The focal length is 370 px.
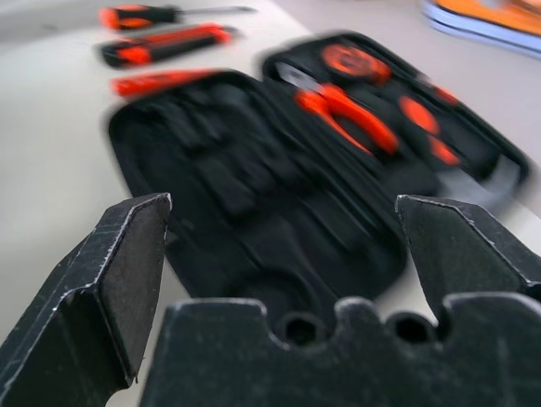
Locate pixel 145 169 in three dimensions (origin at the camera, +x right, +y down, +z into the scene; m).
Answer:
(-0.100, -0.028, 0.289)

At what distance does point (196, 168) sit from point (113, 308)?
24.0cm

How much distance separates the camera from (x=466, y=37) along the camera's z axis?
420 millimetres

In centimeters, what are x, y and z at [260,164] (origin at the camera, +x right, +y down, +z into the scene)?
(-0.8, -3.1, 29.1)

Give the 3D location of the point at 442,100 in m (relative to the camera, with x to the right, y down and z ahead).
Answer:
(0.161, -0.097, 0.343)

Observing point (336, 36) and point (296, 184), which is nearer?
point (296, 184)

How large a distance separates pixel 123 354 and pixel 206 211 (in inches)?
8.29

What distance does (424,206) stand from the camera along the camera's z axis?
3.54 inches

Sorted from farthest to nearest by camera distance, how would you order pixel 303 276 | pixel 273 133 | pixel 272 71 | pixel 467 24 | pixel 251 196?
1. pixel 467 24
2. pixel 272 71
3. pixel 273 133
4. pixel 251 196
5. pixel 303 276

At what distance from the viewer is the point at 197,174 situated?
0.29m

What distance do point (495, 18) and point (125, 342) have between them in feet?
1.59

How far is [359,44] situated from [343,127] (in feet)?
0.44

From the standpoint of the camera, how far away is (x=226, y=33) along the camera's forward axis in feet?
1.36

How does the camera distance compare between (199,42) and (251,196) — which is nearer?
(251,196)

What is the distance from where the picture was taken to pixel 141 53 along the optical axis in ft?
1.23

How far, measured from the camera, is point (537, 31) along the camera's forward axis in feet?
1.24

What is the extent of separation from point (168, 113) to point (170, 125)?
12 millimetres

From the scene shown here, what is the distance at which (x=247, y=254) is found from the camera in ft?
0.81

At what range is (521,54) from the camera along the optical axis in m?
0.40

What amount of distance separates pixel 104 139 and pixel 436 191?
28.5 cm

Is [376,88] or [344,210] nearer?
[344,210]

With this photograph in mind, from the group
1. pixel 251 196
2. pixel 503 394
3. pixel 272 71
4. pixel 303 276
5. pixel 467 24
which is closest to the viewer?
pixel 503 394

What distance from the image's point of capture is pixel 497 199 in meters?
0.28
